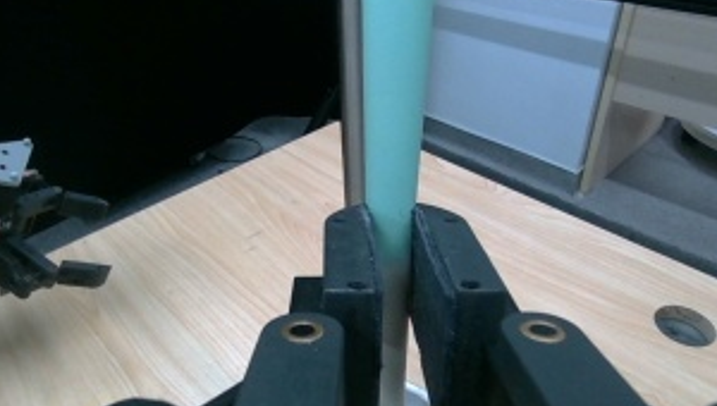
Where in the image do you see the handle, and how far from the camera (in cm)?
(397,82), 8.5 cm

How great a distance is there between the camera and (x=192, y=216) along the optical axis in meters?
0.653

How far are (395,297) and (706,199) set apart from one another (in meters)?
1.862

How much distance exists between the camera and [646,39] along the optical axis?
4.479 feet

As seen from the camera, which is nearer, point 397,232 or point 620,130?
point 397,232

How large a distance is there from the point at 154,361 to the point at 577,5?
4.635 feet

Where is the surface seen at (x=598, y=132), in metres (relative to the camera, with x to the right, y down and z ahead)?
(0.714, -0.208, 1.563)

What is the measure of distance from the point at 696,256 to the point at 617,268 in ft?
3.600

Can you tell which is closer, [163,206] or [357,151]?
[357,151]

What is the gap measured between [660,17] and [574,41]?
0.218 metres

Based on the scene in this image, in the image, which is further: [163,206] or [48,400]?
[163,206]

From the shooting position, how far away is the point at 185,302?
527 millimetres

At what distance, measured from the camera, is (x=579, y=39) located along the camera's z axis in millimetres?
1466

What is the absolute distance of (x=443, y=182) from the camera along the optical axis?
2.264ft

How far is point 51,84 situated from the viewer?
129.6 cm

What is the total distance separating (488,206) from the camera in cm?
64.2

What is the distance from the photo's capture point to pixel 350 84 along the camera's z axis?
0.688 feet

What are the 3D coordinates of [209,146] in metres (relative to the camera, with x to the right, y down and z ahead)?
(-0.500, -0.187, 1.733)
